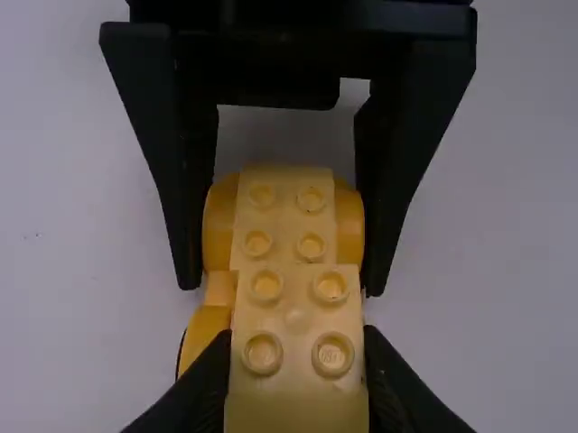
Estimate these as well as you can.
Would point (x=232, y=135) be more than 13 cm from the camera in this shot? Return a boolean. True
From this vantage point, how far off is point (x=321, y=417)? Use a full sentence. From the viewpoint of this photo, point (x=321, y=417) is 7.8 cm away.
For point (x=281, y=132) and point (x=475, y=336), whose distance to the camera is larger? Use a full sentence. In this photo, of point (x=281, y=132) and point (x=475, y=336), the more distant one is point (x=281, y=132).
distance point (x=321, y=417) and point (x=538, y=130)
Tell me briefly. The distance of point (x=321, y=417) from point (x=538, y=130) is about 19.3 cm.
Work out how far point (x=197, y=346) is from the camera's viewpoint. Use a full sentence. Relative to the camera, point (x=197, y=346) sits at a depth of 9.9 cm.
